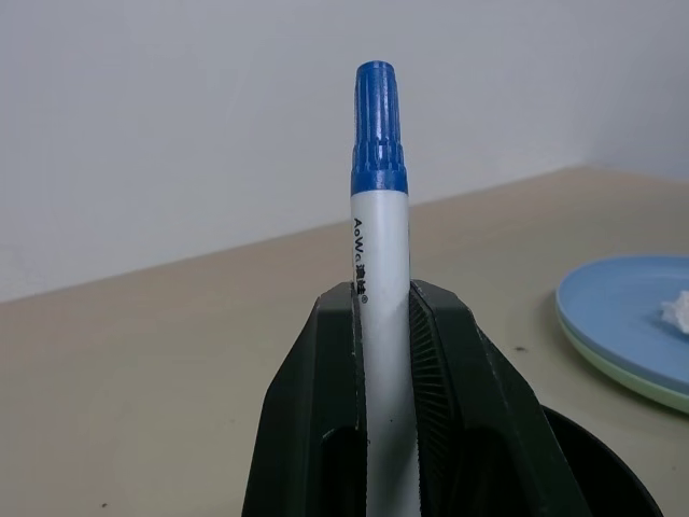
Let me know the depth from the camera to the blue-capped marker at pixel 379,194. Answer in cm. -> About 9.8 centimeters.
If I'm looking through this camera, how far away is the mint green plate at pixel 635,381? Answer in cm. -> Depth: 26.4 centimeters.
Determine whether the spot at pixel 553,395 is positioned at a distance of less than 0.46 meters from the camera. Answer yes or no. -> yes
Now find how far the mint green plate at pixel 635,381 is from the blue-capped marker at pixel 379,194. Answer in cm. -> Best guess: 25.8 centimeters.
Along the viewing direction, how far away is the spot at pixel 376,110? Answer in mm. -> Looks like 103 millimeters.
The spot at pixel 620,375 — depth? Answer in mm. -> Roughly 271 millimeters.
